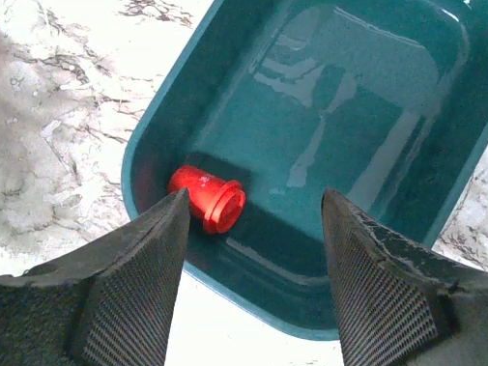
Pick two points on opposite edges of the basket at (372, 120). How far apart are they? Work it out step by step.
Physical span ≈ 16.5 cm
Opposite edges: (203, 18), (469, 178)
Span in the image = √((469 - 203)² + (178 - 18)²) = 310 px
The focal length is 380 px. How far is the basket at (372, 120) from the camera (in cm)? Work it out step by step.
Depth = focal length · physical span / span in the image = 380 · 16.5 / 310 = 20.2 cm
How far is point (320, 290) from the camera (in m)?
0.241
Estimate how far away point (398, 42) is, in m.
0.264
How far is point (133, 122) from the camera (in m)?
0.278
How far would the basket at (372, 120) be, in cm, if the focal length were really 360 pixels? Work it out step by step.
Depth = focal length · physical span / span in the image = 360 · 16.5 / 310 = 19.2 cm
